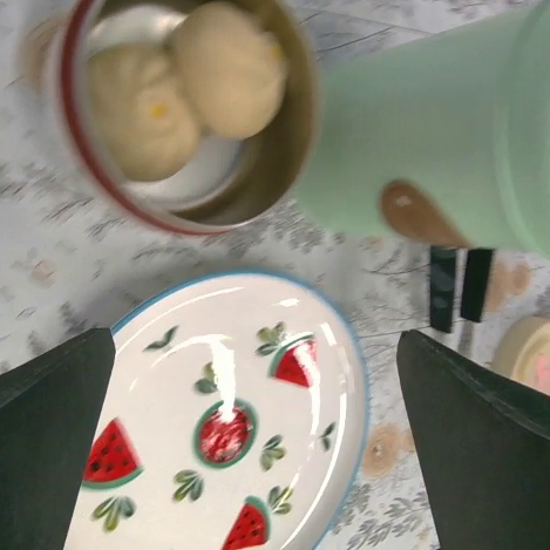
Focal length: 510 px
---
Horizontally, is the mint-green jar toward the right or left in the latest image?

right

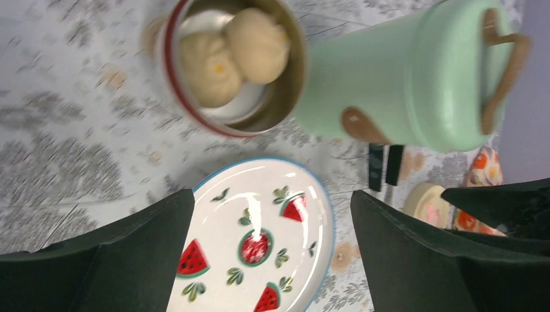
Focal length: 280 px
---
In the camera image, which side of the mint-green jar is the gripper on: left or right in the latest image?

left

